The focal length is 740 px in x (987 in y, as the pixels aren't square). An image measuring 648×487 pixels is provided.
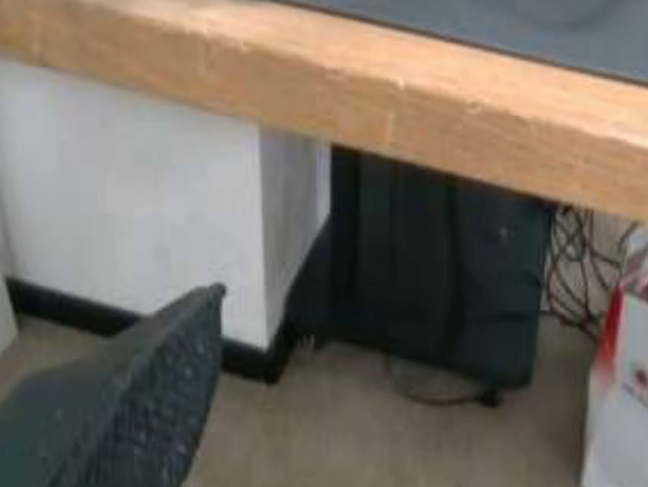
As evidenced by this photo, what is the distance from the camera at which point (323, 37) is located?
0.27m

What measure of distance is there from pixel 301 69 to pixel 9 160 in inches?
46.88

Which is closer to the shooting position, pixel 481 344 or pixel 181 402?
pixel 181 402

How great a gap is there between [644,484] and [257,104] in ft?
3.38

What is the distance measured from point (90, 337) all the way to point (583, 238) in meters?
1.03

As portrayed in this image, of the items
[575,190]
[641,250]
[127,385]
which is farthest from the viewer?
[641,250]

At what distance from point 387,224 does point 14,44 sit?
1165mm

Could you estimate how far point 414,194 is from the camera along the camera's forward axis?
4.777 ft

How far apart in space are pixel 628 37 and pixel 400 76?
0.10 meters

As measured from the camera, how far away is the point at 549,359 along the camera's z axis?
1372mm

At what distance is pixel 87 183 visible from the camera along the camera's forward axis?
130.2 centimetres

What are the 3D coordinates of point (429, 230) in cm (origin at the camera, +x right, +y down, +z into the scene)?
(20.6, -1.6, 141.8)

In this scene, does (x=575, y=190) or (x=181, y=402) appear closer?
(x=181, y=402)

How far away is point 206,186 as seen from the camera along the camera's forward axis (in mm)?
1222

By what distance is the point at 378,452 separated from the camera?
4.071 ft

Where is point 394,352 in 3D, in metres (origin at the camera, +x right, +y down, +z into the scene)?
(0.130, 0.150, 1.335)

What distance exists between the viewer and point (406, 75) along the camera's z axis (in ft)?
0.82

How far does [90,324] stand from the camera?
143.1 cm

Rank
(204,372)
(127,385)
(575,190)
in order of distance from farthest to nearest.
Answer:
(575,190), (204,372), (127,385)

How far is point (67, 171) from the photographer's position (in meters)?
1.30

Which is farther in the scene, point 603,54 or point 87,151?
point 87,151

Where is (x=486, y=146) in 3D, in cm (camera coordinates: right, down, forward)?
(5.4, -2.4, 24.2)

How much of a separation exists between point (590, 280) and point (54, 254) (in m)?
1.05
